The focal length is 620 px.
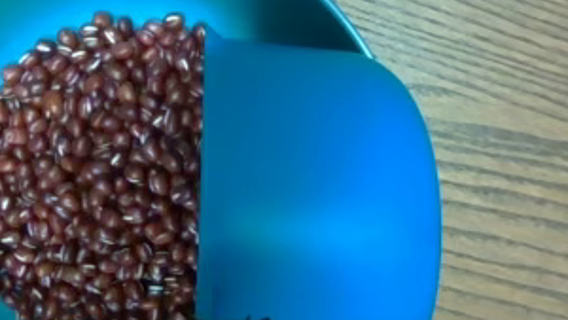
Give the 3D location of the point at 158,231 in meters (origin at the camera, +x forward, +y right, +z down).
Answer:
(0.215, -0.045, 0.025)

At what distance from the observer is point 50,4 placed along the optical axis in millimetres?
198

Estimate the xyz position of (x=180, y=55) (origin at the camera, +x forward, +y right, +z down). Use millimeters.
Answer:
(214, -37, -37)

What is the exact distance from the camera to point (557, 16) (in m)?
0.270

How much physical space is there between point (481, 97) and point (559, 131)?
0.036 meters

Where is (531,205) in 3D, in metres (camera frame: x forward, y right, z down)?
(0.274, 0.104, 0.019)

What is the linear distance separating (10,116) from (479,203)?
19.4 centimetres

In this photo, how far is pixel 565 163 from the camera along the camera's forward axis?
0.274 m

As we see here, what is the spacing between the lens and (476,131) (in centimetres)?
27.0

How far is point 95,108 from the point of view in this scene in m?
0.213

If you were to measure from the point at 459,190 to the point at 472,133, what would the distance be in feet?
0.081

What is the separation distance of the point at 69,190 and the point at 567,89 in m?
0.208

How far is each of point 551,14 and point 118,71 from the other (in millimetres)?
183

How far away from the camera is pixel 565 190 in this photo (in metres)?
0.275

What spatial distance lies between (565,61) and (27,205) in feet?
0.740

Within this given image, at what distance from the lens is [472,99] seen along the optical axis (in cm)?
26.9

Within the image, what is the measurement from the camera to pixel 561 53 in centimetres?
27.1

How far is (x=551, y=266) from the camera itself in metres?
0.277
